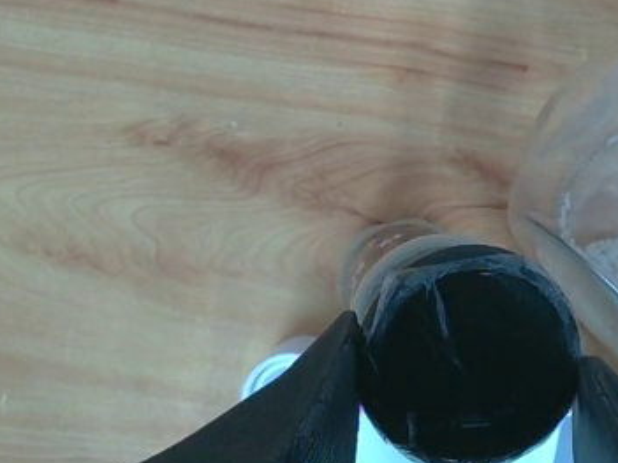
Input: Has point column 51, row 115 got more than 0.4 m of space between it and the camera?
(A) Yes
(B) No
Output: (B) No
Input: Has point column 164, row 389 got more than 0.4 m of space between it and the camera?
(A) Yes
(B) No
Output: (B) No
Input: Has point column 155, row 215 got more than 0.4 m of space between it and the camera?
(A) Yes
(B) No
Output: (B) No
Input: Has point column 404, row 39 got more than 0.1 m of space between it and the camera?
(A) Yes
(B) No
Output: (A) Yes
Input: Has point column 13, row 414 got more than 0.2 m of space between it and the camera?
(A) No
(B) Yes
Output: (B) Yes
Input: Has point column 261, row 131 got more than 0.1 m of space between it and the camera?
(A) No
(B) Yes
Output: (B) Yes
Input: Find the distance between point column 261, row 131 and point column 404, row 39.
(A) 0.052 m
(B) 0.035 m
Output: (A) 0.052 m
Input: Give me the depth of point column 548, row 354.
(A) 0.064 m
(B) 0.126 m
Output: (B) 0.126 m
